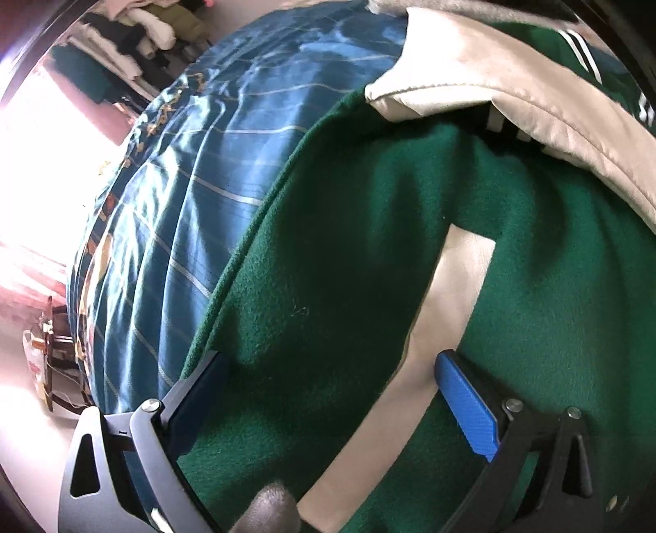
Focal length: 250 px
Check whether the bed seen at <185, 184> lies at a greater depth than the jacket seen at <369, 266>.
Yep
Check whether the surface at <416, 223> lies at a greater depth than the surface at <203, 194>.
Nope
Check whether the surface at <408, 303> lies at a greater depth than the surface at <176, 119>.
Nope
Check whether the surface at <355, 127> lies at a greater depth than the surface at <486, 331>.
Yep
